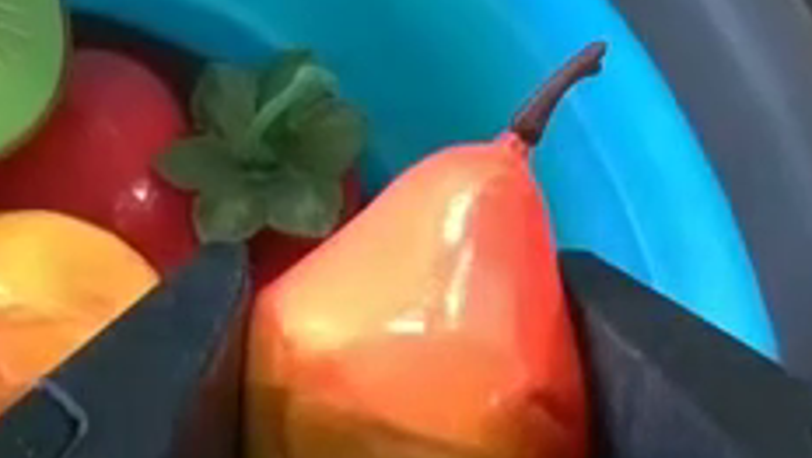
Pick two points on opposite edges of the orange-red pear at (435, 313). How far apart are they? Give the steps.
Actual size ~ 2.5 cm
Endpoints: (253, 307), (571, 318)
Apparent size = sqrt((571 - 253)**2 + (318 - 307)**2) = 318 px
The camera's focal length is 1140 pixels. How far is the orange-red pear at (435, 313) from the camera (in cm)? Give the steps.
Distance from the camera = focal length * actual size / apparent size = 1140 * 2.5 / 318 = 9.0 cm
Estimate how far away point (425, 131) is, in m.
0.156
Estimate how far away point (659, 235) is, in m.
0.134
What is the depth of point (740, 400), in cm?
7.4
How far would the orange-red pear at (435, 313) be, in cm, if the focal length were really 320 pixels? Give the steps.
Distance from the camera = focal length * actual size / apparent size = 320 * 2.5 / 318 = 2.5 cm
